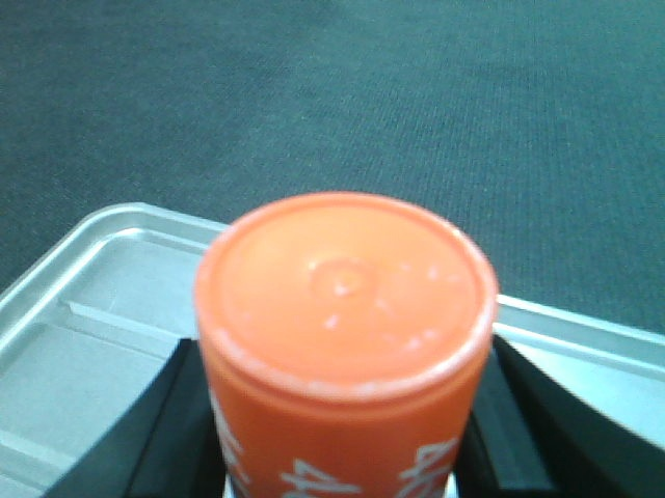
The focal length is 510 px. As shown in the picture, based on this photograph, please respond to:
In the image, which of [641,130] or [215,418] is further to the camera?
[641,130]

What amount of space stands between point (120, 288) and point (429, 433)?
13.0cm

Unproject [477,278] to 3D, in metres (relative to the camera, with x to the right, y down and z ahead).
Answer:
(0.021, 0.007, 0.076)

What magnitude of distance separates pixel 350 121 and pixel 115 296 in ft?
0.47

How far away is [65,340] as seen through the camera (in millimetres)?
154

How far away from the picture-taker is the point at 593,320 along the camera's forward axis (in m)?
0.17

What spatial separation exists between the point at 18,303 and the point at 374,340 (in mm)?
137

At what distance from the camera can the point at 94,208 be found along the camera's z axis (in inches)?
7.89

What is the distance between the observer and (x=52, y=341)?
15.3cm

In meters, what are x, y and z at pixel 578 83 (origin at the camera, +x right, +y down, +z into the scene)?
(0.146, -0.088, 0.308)

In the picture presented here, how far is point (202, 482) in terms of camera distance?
0.248 feet

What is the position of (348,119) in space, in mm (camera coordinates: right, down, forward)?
(9, -57, 262)

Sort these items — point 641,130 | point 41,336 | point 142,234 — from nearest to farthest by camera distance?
point 41,336 → point 142,234 → point 641,130

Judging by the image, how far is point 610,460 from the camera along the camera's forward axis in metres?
0.07

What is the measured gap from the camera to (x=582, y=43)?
0.35m

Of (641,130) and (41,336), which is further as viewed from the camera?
(641,130)

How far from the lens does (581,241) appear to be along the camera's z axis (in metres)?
0.20

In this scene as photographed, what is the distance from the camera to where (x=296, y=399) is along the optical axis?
0.206ft

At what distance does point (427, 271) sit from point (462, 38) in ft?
1.03

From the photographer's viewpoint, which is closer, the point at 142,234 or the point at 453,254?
the point at 453,254

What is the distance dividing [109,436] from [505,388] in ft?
0.21

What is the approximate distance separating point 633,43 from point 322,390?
394 millimetres

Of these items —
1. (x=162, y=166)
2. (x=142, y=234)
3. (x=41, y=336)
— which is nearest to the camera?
(x=41, y=336)
